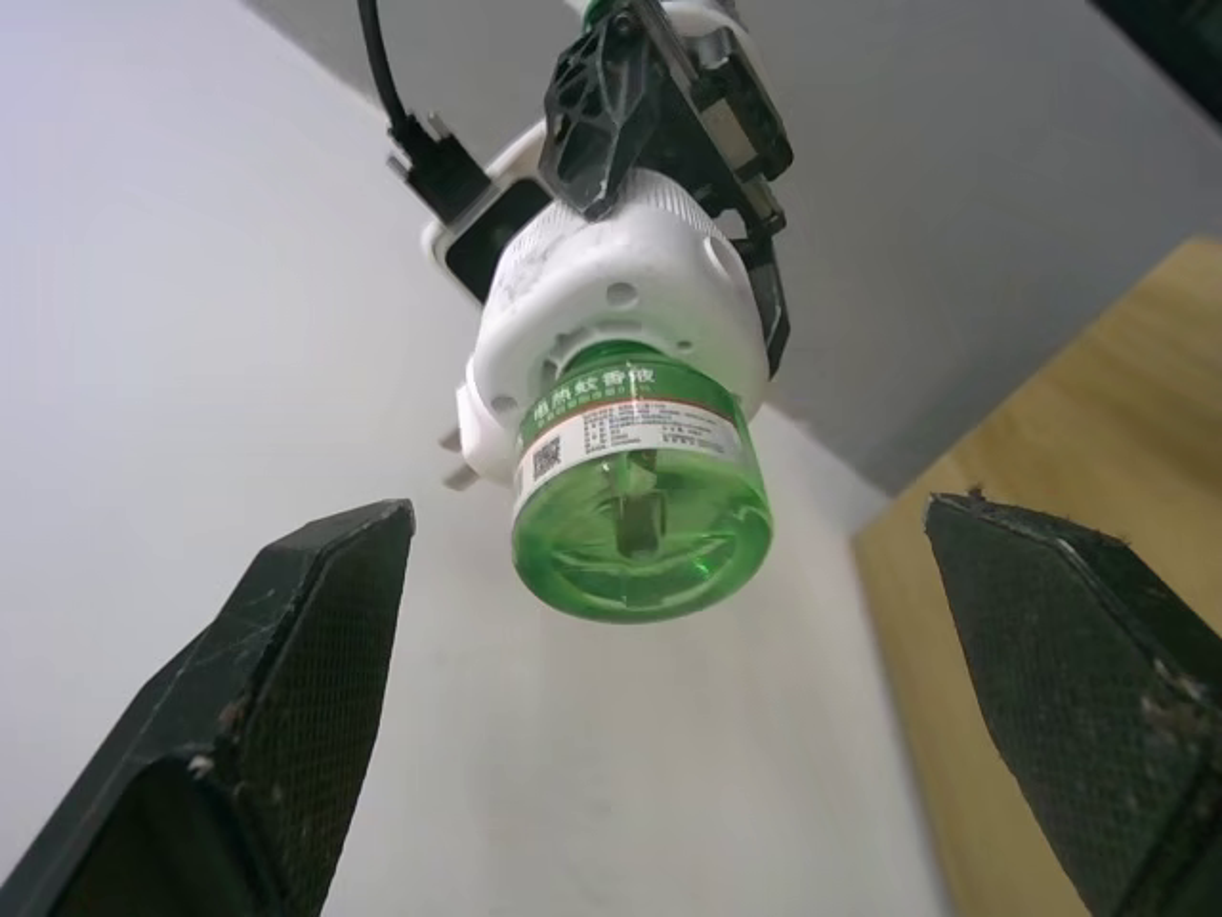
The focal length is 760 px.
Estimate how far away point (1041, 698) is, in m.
0.077
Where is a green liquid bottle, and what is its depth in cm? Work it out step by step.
Position in the image: (642, 520)
Endpoints: (635, 621), (654, 352)
Span in the image = sqrt((654 - 635)**2 + (621 - 352)**2) = 270 px
Real span ~ 4.6 cm
Depth = focal length * real span / span in the image = 760 * 4.6 / 270 = 12.9 cm
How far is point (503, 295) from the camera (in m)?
0.142
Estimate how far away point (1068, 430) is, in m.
0.477
